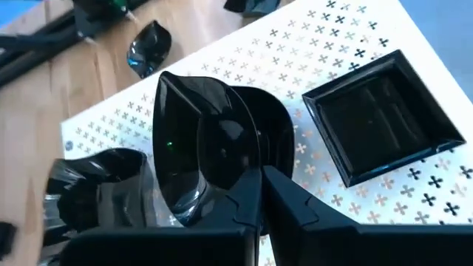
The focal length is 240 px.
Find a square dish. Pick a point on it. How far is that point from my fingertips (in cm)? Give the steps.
Where the fingertips would meet: pixel (264, 174), depth: about 10.9 cm
Square dish: pixel (380, 114), depth: about 15.0 cm
Ahead = object depth - fingertip depth = 15.0 - 10.9 = 4.1 cm
Right of the fingertips: about 7.7 cm
Down from the fingertips: about -3.0 cm
Distance = sqrt(ahead^2 + right^2 + down^2) = sqrt(4.1^2 + 7.7^2 + (-3.0)^2) = 9.2 cm
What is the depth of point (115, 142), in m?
0.222
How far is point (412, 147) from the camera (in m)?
0.140
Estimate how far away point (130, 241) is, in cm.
3.5
